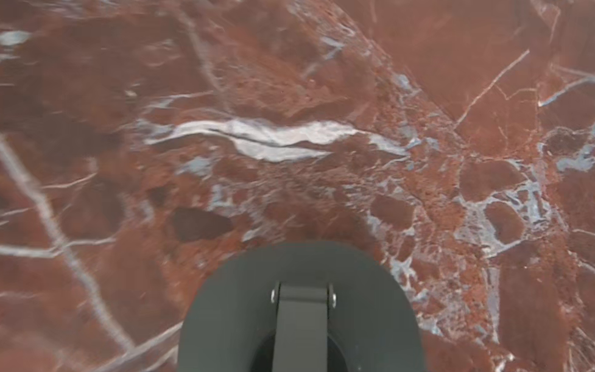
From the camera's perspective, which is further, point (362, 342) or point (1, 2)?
point (1, 2)

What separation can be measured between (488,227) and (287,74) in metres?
0.119

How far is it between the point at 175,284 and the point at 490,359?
143 millimetres

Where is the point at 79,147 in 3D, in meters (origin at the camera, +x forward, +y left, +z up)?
(0.188, 0.101, 0.017)

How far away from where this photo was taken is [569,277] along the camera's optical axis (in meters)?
0.197

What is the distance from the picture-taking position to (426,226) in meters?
0.195

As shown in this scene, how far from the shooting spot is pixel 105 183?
0.610 ft

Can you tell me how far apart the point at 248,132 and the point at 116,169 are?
62 millimetres

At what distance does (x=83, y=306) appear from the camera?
0.177 m

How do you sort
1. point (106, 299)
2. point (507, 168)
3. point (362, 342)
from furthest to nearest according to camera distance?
1. point (507, 168)
2. point (106, 299)
3. point (362, 342)

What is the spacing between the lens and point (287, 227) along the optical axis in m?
0.190

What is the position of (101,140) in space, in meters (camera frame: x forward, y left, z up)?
(0.189, 0.091, 0.020)

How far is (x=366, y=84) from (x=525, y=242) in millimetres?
104

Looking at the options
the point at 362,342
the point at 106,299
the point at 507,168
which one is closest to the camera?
the point at 362,342

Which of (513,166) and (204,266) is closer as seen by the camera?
(204,266)

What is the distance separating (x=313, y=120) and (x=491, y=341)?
124 mm

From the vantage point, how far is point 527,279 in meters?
0.195

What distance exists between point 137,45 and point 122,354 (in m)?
0.133

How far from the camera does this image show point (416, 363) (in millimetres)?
146

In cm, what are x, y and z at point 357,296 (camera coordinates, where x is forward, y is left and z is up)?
(14.6, -2.1, -3.6)

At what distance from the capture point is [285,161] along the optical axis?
0.639ft

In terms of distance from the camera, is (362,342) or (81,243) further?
(81,243)

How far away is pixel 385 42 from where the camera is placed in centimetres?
20.9
